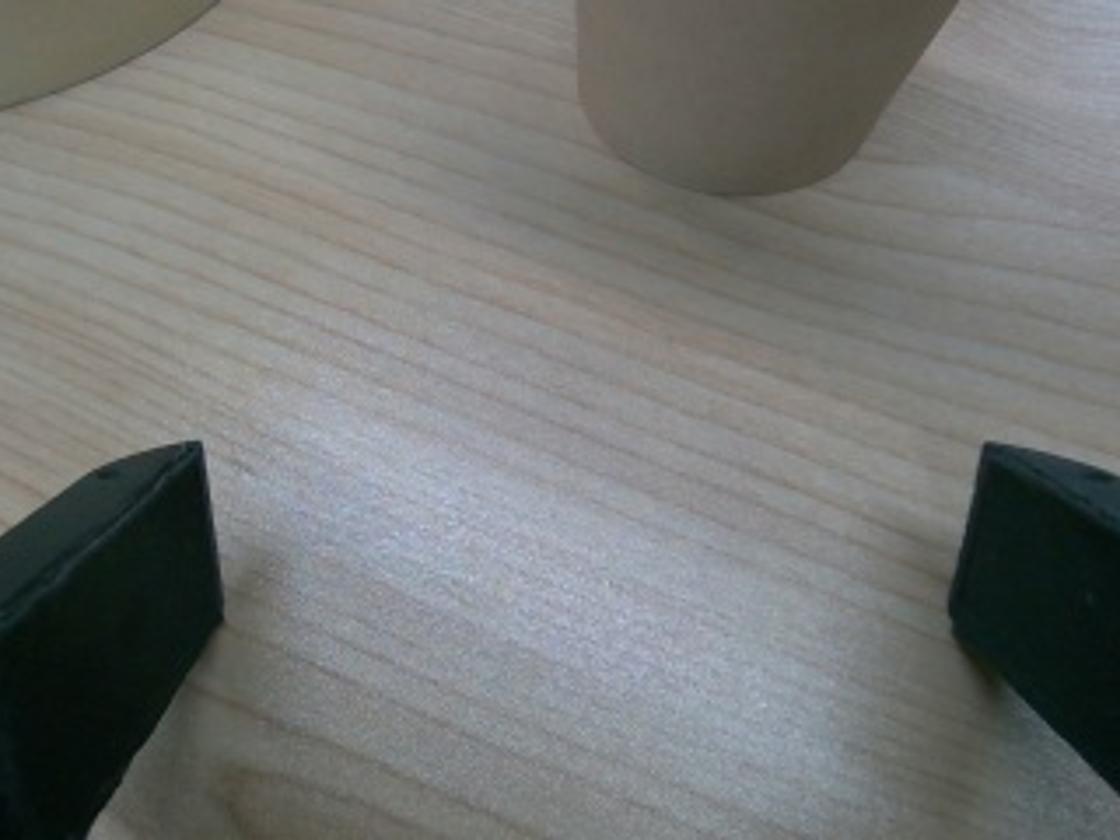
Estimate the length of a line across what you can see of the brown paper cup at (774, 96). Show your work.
Actual span ≈ 4.8 cm
Endpoints: (582, 96), (890, 96)
Span in the image = 890 − 582 = 308 px
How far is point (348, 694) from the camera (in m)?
0.094
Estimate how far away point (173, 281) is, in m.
0.121
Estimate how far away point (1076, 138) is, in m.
0.134
